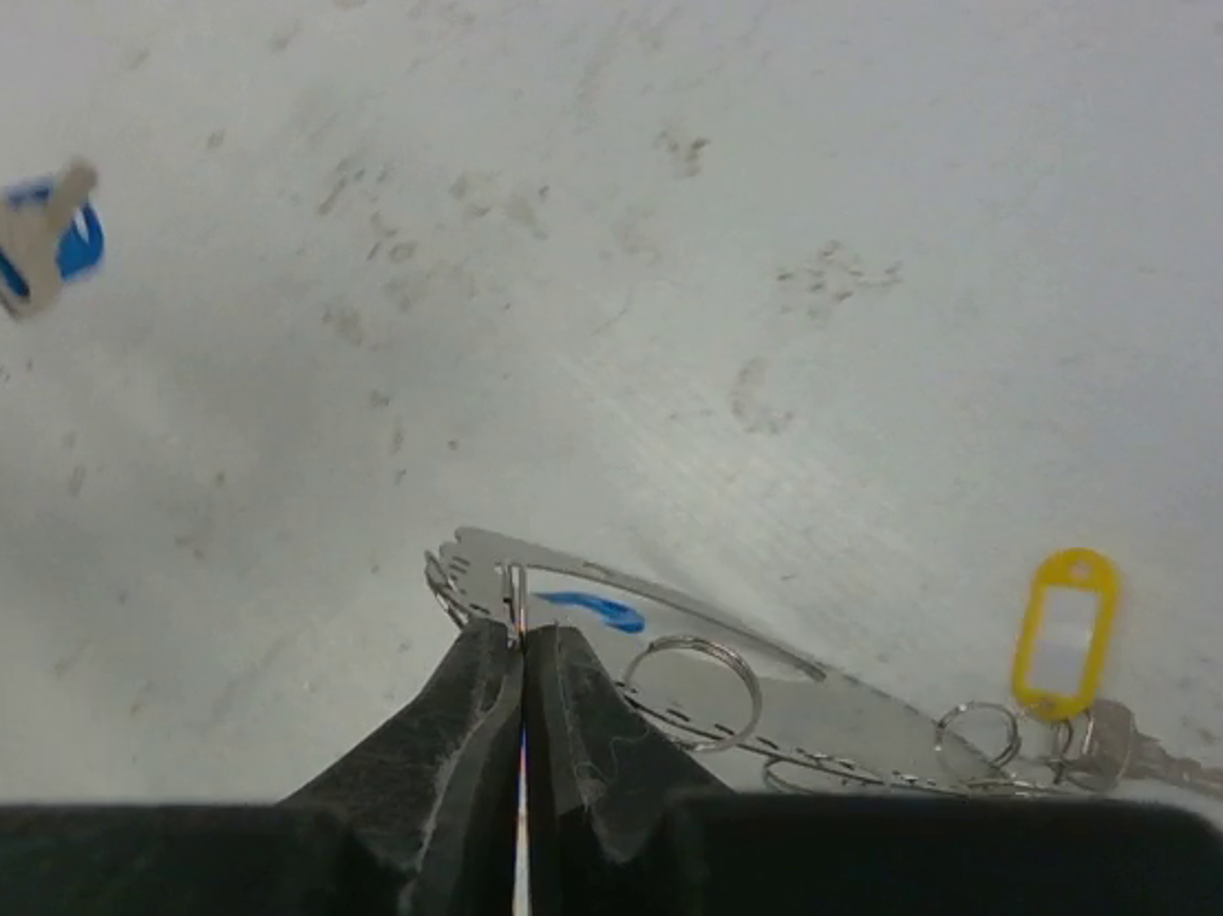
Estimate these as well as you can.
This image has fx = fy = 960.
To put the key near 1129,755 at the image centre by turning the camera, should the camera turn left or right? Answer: Right
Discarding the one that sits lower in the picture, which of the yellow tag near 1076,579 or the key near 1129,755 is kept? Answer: The yellow tag
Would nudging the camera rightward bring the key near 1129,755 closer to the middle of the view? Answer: Yes
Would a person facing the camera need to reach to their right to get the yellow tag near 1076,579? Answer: No
